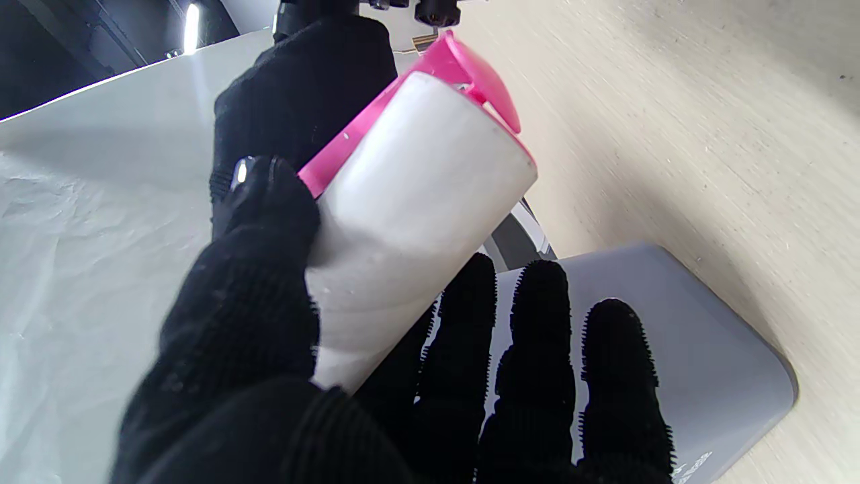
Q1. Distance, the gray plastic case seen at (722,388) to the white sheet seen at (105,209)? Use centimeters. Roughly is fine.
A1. ~97 centimetres

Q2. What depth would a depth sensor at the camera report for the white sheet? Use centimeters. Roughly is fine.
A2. Maybe 72 centimetres.

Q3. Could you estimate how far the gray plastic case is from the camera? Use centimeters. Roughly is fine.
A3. It's about 22 centimetres away.

